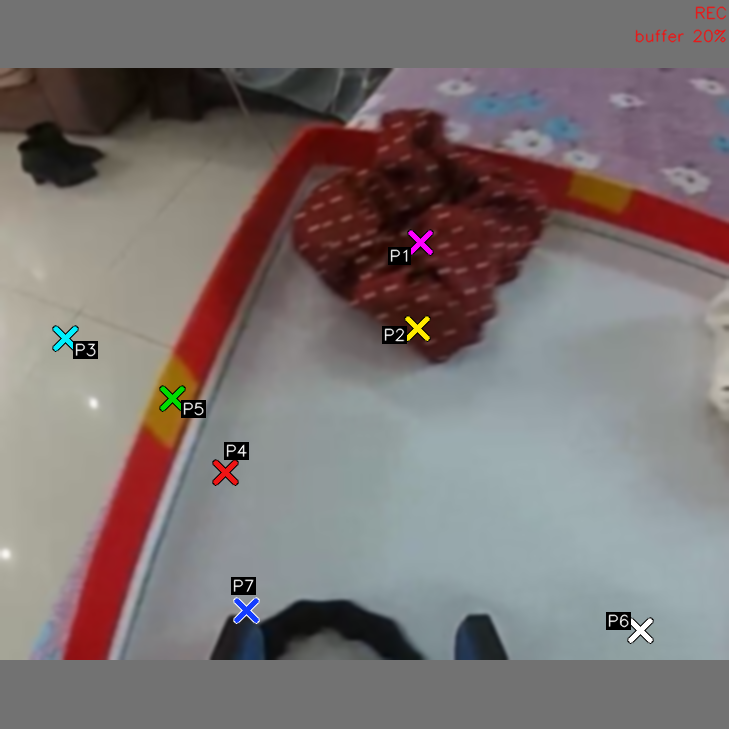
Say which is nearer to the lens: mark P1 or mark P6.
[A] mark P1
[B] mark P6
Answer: B
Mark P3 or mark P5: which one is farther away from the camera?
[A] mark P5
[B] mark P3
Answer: B
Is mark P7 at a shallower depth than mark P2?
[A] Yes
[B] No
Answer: A
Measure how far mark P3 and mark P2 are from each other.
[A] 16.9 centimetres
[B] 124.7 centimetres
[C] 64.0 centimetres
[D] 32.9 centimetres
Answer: B
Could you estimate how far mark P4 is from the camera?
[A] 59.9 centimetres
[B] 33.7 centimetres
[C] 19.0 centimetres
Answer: C
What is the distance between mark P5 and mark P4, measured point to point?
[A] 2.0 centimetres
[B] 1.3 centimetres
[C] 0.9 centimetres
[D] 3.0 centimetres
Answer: D
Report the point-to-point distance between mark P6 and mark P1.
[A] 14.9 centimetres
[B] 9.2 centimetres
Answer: A
